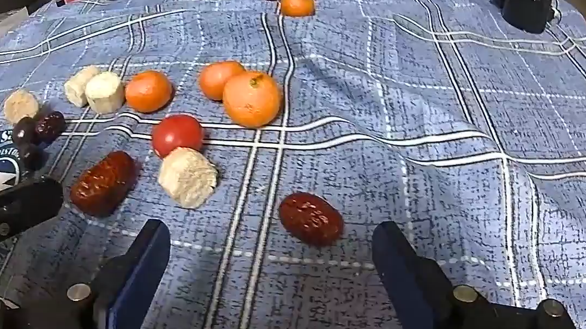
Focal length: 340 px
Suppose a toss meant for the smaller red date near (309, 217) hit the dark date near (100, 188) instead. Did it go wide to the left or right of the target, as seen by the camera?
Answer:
Left
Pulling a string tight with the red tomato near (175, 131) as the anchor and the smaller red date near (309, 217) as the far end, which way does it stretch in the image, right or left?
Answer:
Right
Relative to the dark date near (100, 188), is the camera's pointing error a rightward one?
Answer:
Yes
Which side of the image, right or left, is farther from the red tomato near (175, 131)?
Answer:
Right
